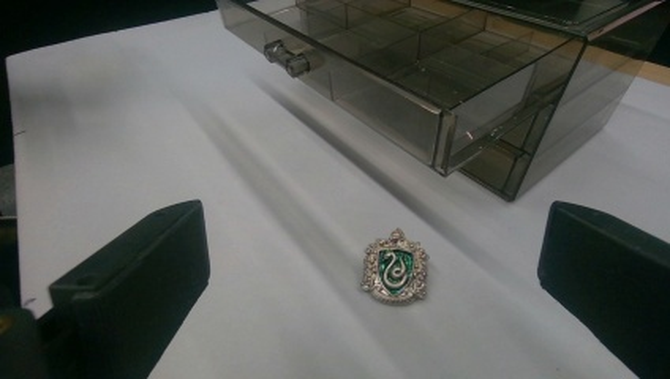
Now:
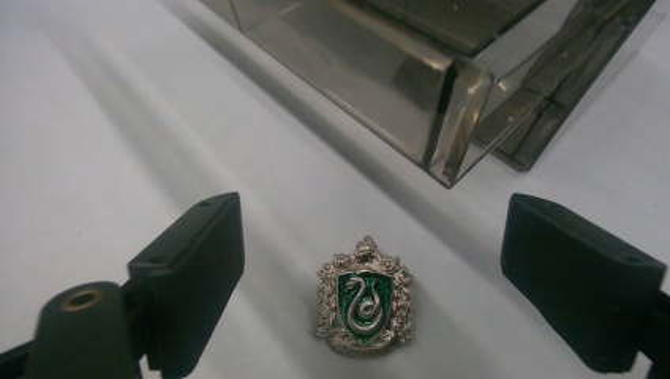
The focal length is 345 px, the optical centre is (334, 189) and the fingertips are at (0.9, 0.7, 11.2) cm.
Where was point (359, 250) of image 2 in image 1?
[393, 235]
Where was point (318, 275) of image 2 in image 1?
[365, 251]
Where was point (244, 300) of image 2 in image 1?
[313, 267]
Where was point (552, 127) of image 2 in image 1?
[524, 167]
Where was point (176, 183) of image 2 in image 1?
[268, 196]
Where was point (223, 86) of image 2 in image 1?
[300, 138]
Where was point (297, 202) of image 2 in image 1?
[350, 211]
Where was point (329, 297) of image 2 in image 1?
[372, 264]
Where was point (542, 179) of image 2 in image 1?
[527, 208]
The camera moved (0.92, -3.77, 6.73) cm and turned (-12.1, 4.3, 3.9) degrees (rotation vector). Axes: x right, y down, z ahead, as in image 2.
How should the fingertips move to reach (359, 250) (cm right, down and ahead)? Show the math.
In image 1: (393, 235)
Lens distortion: small
Corrected for the turn = (393, 235) rotated by (12.1, -4.3, -3.9) degrees = (367, 159)
Parallax in y = 159 - 250 = -91 px
Pixels from centre = 159 - 189 = -30 px
Depth = (focal length · move down - pixels from centre · move ahead) / parallax = (345 · (-3.77) - (-30) · 6.73) / (-91) = (-1300.65 - (-201.9)) / (-91) = -1098.75 / (-91) = 12.1 cm
Right of the camera = (x - centre x) · depth / focal length = (359 - 334) · 12.1 / 345 = 0.9 cm
Down from the camera = (y - centre y) · depth / focal length = (250 - 189) · 12.1 / 345 = 2.1 cm
Offset = (right, down, depth) - fingertips = (0.9, 2.1, 12.1) - (0.9, 0.7, 11.2) = (0.0, 1.4, 0.9) cm
Between the fingers? maybe
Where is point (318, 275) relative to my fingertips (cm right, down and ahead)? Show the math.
In image 1: (365, 251)
Lens distortion: small
Corrected for the turn = (365, 251) rotated by (12.1, -4.3, -3.9) degrees = (340, 176)
Parallax in y = 176 - 275 = -99 px
Pixels from centre = 176 - 189 = -13 px
Depth = (focal length · move down - pixels from centre · move ahead) / parallax = (345 · (-3.77) - (-13) · 6.73) / (-99) = (-1300.65 - (-87.49)) / (-99) = -1213.16 / (-99) = 12.3 cm
Right of the camera = (x - centre x) · depth / focal length = (318 - 334) · 12.3 / 345 = -0.6 cm
Down from the camera = (y - centre y) · depth / focal length = (275 - 189) · 12.3 / 345 = 3.1 cm
Offset = (right, down, depth) - fingertips = (-0.6, 3.1, 12.3) - (0.9, 0.7, 11.2) = (-1.5, 2.4, 1.1) cm
Between the fingers? no
